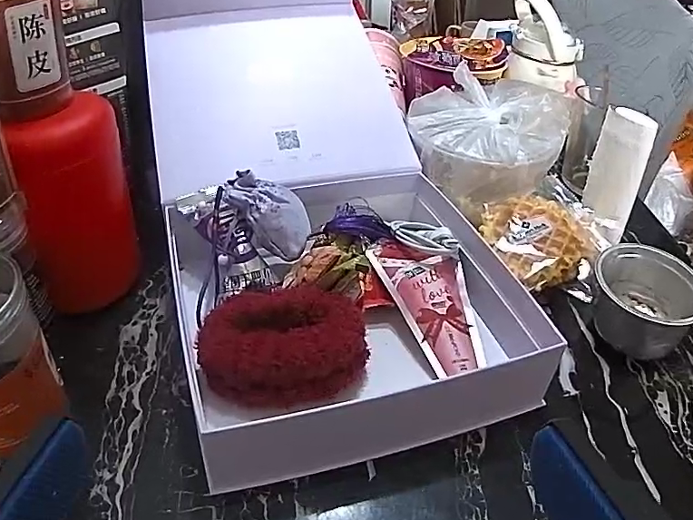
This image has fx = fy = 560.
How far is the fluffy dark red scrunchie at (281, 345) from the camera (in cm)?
33.6
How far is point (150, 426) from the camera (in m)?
0.330
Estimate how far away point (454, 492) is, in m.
0.291
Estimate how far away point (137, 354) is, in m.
0.379
